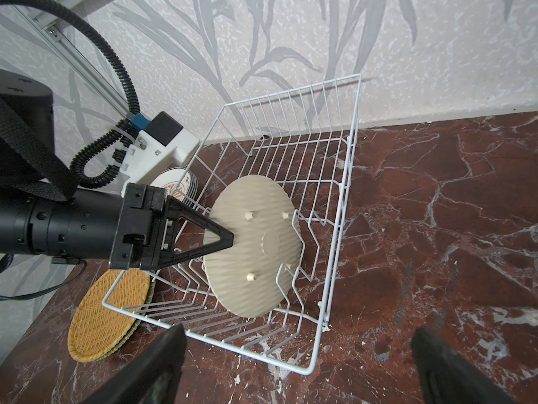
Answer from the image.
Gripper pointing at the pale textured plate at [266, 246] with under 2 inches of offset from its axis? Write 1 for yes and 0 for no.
0
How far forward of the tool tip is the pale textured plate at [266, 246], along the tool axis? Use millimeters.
190 millimeters.
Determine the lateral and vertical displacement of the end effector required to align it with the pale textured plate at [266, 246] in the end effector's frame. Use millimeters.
Left 42 millimeters / down 97 millimeters.
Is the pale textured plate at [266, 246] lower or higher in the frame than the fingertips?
Higher.
